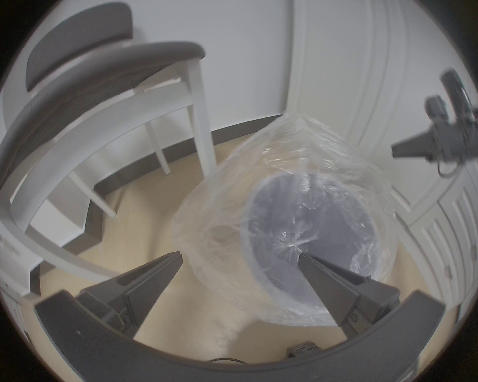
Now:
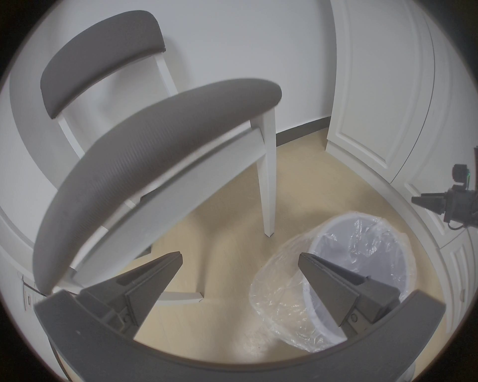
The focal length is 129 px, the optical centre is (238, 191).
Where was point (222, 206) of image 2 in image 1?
[175, 191]
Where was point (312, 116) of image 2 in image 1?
[271, 111]
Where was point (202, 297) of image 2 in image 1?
hidden
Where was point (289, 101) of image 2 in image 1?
[247, 94]
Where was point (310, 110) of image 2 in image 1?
[269, 105]
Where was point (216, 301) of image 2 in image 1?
[165, 288]
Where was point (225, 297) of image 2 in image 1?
[174, 283]
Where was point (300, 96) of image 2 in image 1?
[258, 91]
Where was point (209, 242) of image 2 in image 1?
[159, 226]
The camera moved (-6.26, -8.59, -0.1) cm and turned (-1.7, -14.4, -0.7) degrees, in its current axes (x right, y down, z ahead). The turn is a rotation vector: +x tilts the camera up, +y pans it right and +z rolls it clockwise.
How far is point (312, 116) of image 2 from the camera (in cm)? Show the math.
Same point in image 1: (271, 111)
Lens distortion: too large to triangulate
Depth ≈ 71.4 cm
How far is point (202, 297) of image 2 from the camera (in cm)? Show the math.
Same point in image 1: hidden, so can't triangulate
Depth ≈ 34.5 cm
